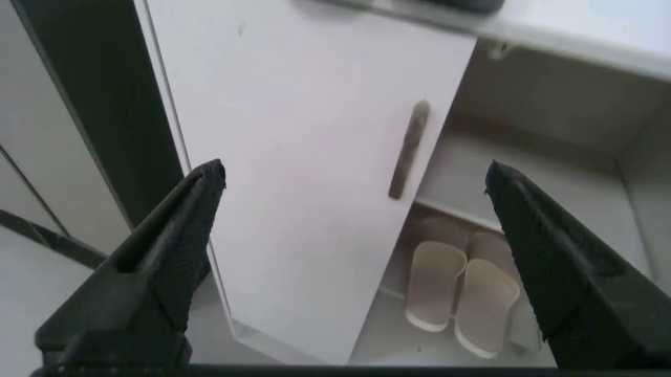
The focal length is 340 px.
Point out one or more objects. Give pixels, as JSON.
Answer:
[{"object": "door handle", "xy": [408, 152]}]

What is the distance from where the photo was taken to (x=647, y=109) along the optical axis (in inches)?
16.20

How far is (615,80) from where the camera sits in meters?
0.404
